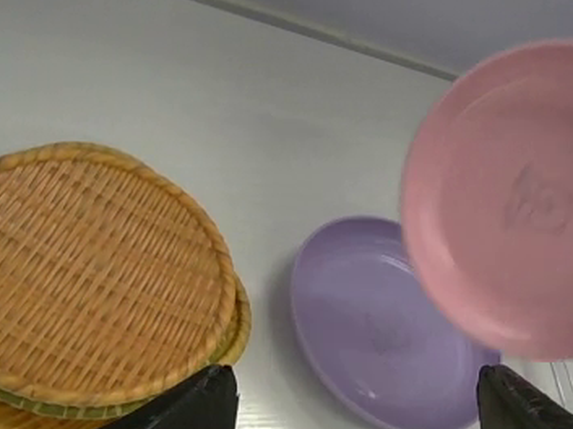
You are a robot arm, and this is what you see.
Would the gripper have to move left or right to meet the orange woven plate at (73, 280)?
left

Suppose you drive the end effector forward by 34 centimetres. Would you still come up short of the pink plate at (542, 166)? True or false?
false

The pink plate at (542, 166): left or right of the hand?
right

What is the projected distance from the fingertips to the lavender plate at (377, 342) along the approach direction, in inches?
8

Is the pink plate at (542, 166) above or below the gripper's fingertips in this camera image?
above

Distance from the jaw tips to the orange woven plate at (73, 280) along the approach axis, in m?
0.17

